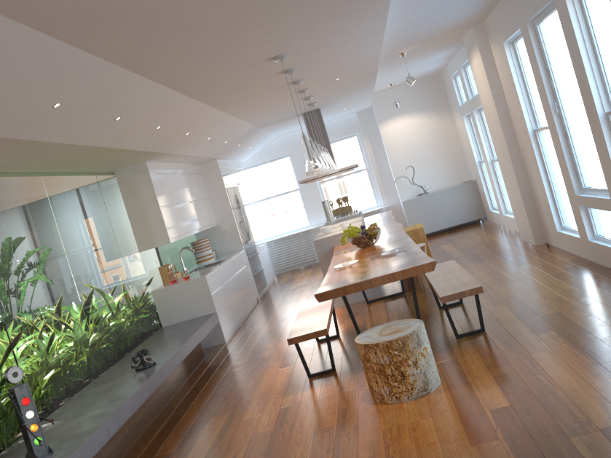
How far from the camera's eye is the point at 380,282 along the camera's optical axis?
456 cm

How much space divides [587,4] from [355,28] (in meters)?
1.74

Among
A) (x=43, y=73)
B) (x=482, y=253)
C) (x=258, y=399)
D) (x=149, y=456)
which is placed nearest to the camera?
(x=43, y=73)

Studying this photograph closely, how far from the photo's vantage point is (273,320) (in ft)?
26.1

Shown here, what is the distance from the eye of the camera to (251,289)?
9644mm

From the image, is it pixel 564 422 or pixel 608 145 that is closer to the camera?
pixel 564 422

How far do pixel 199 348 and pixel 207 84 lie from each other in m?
3.32

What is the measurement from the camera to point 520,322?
4948mm

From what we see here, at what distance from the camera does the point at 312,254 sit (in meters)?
12.4

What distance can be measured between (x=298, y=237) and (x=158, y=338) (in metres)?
5.79

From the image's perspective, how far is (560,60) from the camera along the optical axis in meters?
5.65

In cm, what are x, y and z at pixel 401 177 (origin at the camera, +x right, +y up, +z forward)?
(173, 93, 1165)

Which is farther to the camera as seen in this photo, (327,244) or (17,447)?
(327,244)

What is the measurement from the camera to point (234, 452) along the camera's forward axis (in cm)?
405

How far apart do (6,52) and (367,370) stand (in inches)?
109

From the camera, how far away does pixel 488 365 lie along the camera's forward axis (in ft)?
14.0

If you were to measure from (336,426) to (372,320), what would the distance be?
98.6 inches

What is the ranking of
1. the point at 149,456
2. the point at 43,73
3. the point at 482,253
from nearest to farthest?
the point at 43,73 < the point at 149,456 < the point at 482,253

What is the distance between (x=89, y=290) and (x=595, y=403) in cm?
442

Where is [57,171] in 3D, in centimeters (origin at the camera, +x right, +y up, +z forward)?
(-233, 54, 603)

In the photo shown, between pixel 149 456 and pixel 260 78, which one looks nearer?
pixel 149 456

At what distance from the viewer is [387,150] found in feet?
38.2

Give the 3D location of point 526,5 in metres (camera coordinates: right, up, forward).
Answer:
(2.01, 2.04, 5.86)
